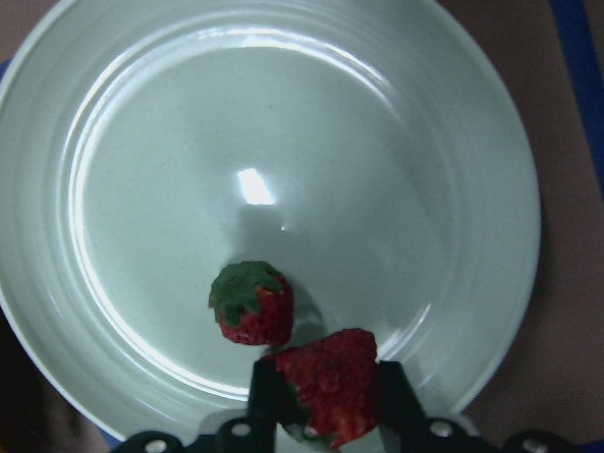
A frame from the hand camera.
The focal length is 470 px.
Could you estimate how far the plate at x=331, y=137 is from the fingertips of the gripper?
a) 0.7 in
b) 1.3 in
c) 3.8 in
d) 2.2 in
c)
